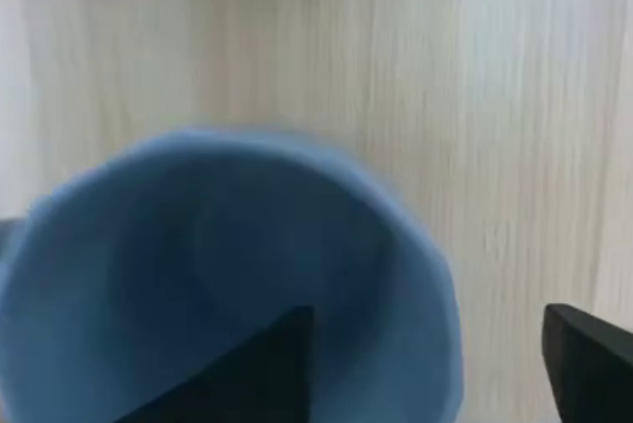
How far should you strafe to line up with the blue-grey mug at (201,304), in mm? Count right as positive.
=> -72
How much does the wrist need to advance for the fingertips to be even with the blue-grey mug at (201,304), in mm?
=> 72
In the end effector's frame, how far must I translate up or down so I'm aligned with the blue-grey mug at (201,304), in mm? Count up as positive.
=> -34
